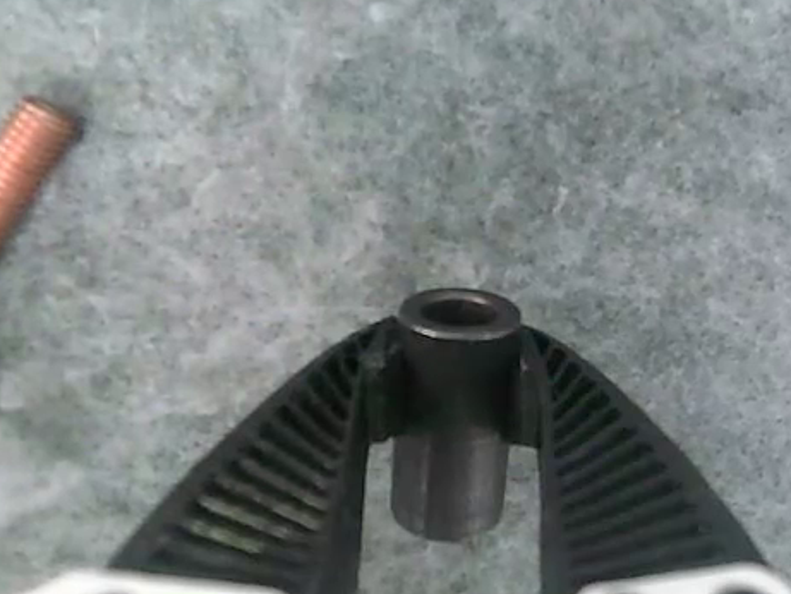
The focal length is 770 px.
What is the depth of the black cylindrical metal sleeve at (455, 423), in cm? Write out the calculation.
Real size ≈ 3.9 cm
Edge pixels: (452, 540), (459, 291)
Size in the image = √((459 - 452)² + (540 - 291)²) = 249 px
Depth = focal length × real size / size in the image = 770 × 3.9 / 249 = 12.1 cm
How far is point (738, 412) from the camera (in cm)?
14.1
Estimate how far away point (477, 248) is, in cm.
13.6
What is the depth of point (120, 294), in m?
0.13
